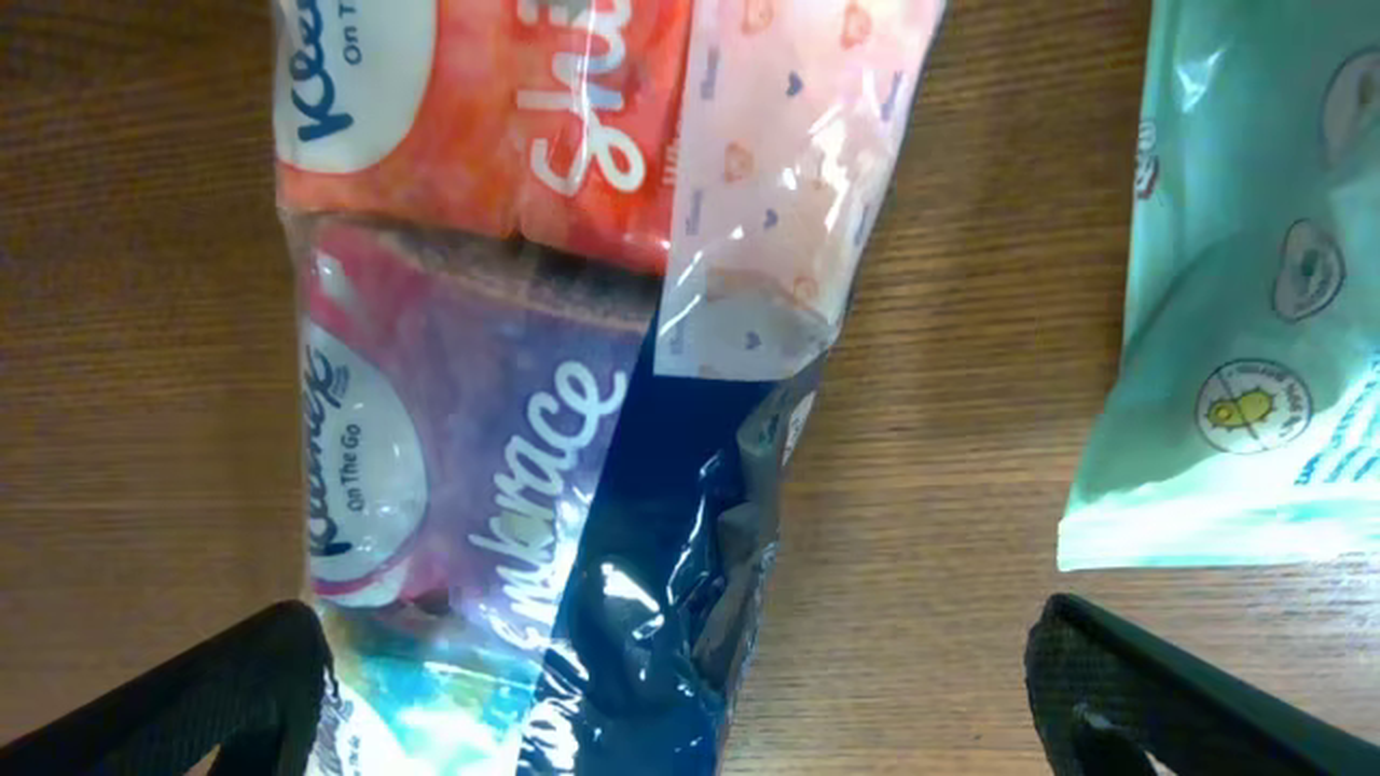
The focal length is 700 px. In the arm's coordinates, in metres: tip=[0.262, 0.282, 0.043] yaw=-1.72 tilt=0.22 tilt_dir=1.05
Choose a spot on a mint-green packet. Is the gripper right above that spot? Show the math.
Mint-green packet: at (1230, 475)
Going straight down, the gripper lands at: (740, 460)
Gap right in the picture ≈ 0.073 m
Gap up in the picture ≈ 0.021 m, ignoring height (the point only appears below the landing spot because of the viewpoint)
Picture right, in the arm's axes = (cos(yaw), sin(yaw)) = (cos(-1.72), sin(-1.72)) = (-0.149, -0.989)
Picture up, in the arm's axes = (-sin(yaw), cos(yaw)) = (0.989, -0.149)
Move = gap right × picture right + gap up × picture up = 0.073 × (-0.149, -0.989) + 0.021 × (0.989, -0.149) = (0.010, -0.075) m
New position = tip + move = (0.262, 0.282) + (0.010, -0.075) = (0.272, 0.207) m
Length of the move = √(0.010² + (-0.075)²) = 0.076 m
Lined up (within 0.02 m)? 0.076 ≥ 0.02, so no
